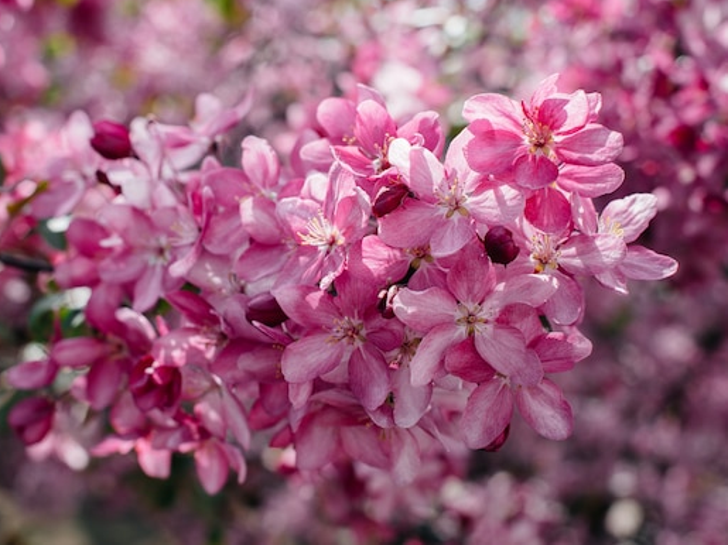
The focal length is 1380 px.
- distance camera to the pink blossom sprig at (341, 285): 35 centimetres
- distance camera to the pink petal at (486, 414): 35 centimetres
- distance camera to the flower center at (537, 134): 35 centimetres
- distance camera to the pink flower at (472, 318): 34 centimetres
- distance camera to the spot at pixel (365, 171): 36 centimetres
- distance camera to the spot at pixel (403, 276): 35 centimetres
